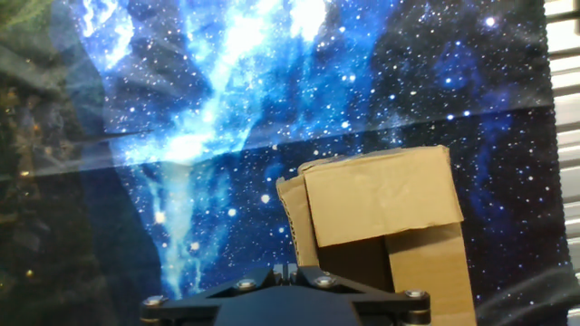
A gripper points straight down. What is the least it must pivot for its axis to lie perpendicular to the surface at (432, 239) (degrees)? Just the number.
9

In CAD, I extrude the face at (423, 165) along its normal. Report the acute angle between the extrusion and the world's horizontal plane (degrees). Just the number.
70

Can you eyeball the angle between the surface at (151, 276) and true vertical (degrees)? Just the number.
90

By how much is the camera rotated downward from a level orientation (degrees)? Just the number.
88

